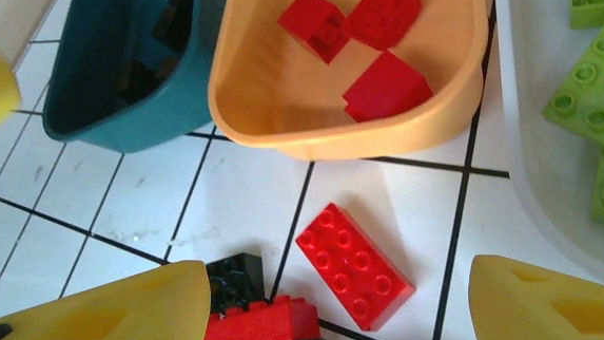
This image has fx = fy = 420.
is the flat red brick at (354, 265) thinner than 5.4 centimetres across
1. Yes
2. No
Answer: 1
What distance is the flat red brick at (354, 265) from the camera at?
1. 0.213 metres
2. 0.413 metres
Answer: 1
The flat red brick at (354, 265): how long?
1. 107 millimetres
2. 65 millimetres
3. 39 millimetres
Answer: 2
